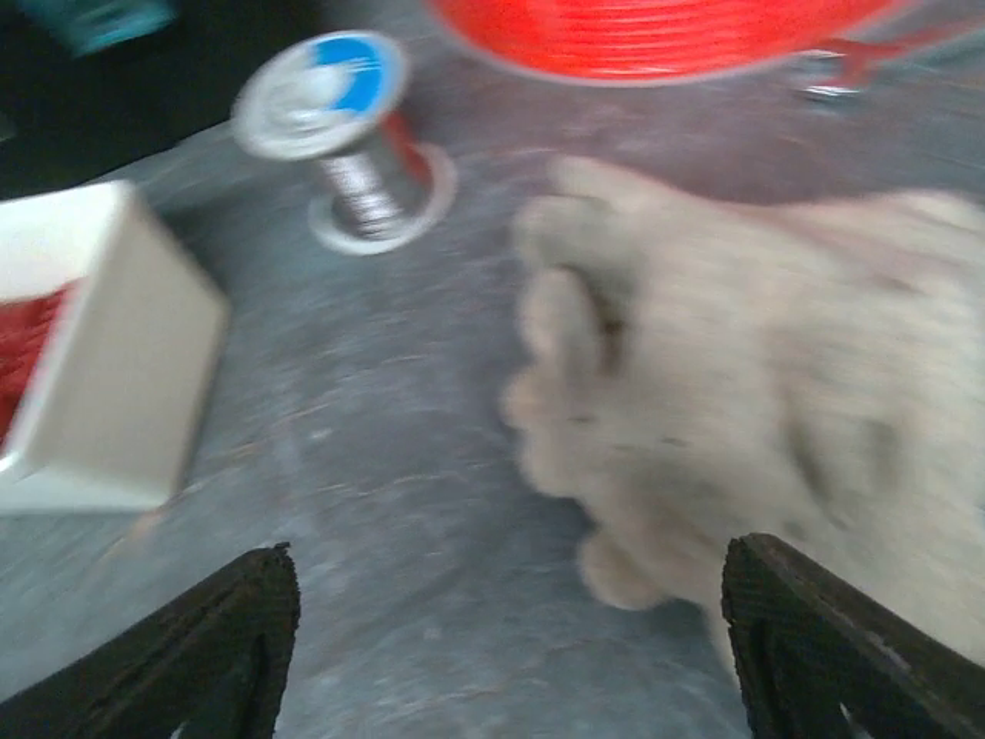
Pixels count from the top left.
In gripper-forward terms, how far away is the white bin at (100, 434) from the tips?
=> The white bin at (100, 434): 3.7 in.
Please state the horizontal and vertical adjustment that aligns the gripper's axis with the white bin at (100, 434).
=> Shift 5.3 in left and 1.5 in down.
